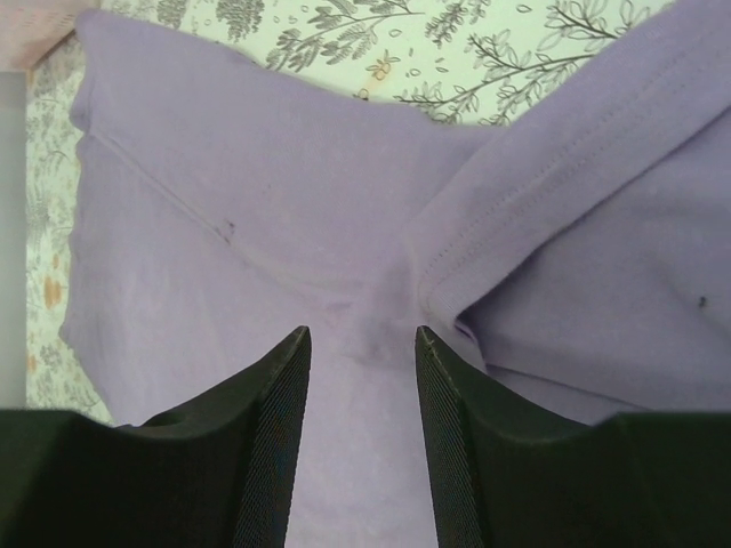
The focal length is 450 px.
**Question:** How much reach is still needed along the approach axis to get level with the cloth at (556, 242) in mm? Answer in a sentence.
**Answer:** That'd be 25 mm.

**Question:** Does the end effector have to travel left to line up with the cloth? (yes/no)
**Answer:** No

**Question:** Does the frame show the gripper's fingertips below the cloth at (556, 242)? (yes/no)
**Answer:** Yes.

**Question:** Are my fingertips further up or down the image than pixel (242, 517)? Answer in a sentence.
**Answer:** The fingertips are further up in the image.

